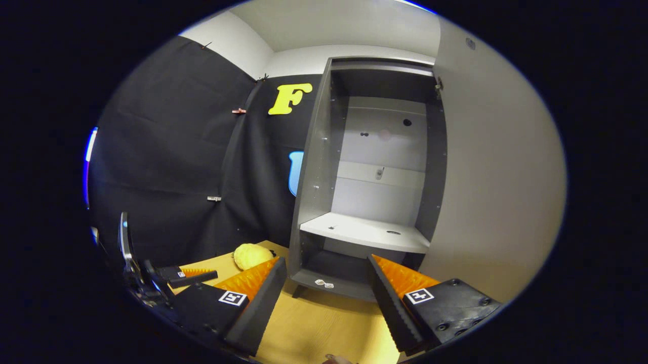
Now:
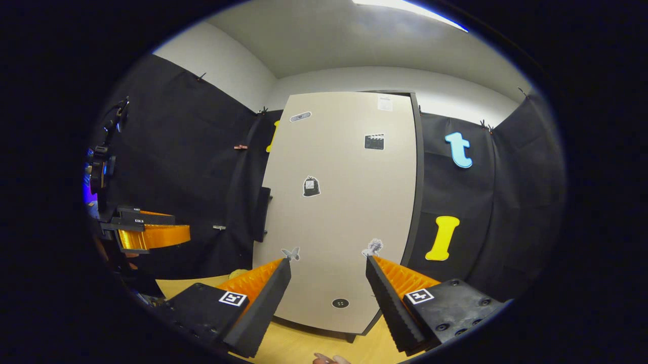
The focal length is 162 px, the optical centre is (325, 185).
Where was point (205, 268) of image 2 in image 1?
[200, 246]
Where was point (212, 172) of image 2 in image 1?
[209, 136]
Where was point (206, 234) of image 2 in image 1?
[200, 207]
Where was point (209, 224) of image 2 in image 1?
[203, 195]
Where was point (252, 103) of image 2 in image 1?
[252, 71]
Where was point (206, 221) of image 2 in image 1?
[199, 192]
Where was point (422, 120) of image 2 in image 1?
hidden
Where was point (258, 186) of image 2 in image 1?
[260, 152]
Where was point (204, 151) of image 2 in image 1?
[201, 114]
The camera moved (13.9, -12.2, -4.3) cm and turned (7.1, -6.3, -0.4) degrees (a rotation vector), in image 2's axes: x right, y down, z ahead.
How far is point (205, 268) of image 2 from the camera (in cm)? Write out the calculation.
In image 1: (200, 246)
Lens distortion: too large to triangulate
Depth ≈ 71.6 cm
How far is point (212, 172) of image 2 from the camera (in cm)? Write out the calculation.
In image 1: (209, 136)
Lens distortion: too large to triangulate
Depth ≈ 82.3 cm
